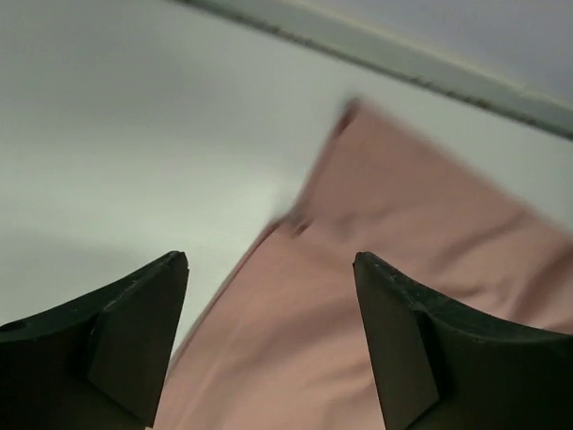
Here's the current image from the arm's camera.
the spot at pixel (324, 83) distance from viewpoint (millimeters) ... 300
range the spot at pixel (324, 83) to the spot at pixel (159, 46) (millimeters) ... 129
the spot at pixel (23, 207) to the spot at pixel (308, 393) straight line (millimeters) ... 253
the spot at pixel (308, 393) camera distance (millimeters) ... 297
shallower of the spot at pixel (538, 74) and the spot at pixel (219, 244) ... spot at pixel (219, 244)
